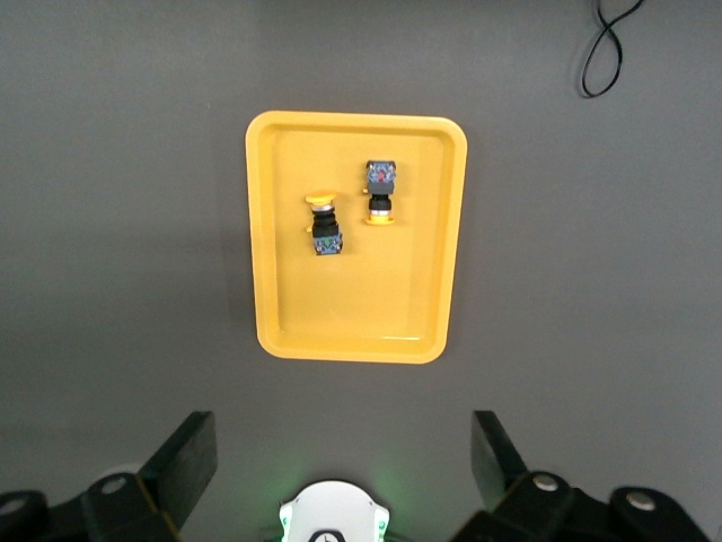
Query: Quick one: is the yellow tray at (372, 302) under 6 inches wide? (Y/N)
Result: N
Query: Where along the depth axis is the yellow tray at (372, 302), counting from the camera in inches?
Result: 24.4
